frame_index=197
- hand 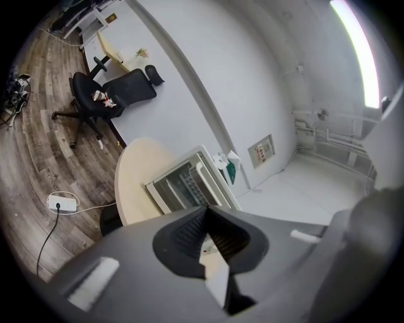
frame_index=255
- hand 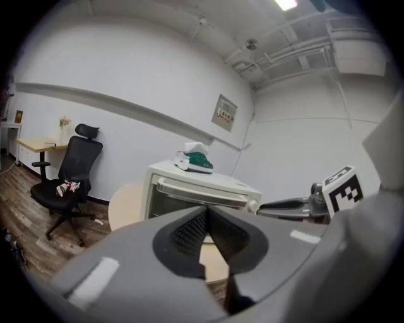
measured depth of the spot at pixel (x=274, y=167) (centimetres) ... 127.2
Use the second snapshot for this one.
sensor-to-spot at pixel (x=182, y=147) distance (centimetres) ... 139.6
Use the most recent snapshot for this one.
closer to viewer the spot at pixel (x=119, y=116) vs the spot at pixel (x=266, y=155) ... spot at pixel (x=119, y=116)
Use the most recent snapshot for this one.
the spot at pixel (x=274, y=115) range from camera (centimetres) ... 140.6
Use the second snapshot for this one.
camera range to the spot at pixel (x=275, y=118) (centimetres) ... 139.0
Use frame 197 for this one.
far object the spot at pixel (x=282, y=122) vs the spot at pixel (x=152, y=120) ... spot at pixel (x=282, y=122)
